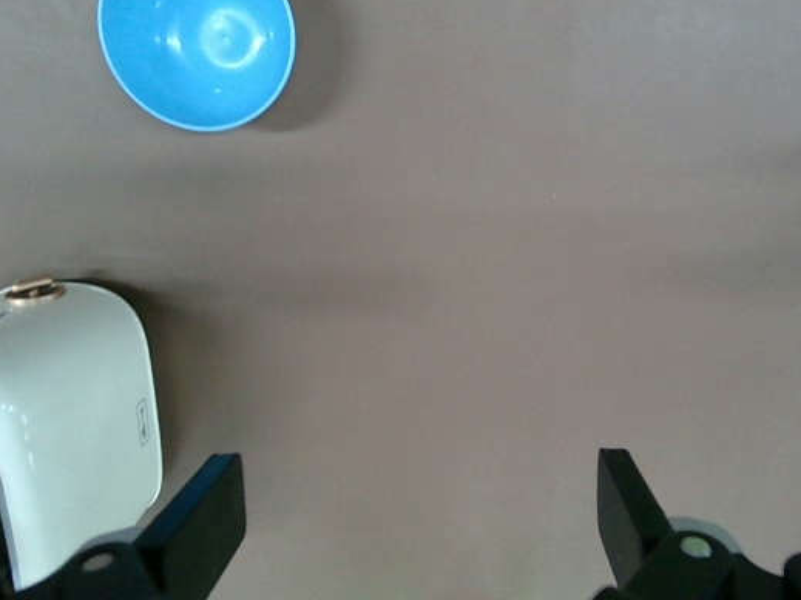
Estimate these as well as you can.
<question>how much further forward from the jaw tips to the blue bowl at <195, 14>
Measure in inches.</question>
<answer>Roughly 12.0 inches.</answer>
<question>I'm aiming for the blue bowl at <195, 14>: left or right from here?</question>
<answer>Left.</answer>
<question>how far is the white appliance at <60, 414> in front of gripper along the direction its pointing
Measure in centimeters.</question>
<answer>Roughly 24.1 centimeters.</answer>
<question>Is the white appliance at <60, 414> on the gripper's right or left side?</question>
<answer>Left.</answer>
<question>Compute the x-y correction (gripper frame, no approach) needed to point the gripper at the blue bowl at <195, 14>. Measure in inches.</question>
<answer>7.6 inches left; 8.1 inches up.</answer>
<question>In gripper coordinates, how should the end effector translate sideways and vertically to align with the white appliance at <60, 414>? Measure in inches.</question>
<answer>10.6 inches left; 3.3 inches down.</answer>
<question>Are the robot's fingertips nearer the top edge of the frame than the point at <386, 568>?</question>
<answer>Yes.</answer>
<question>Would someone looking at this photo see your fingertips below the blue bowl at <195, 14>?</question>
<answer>Yes.</answer>
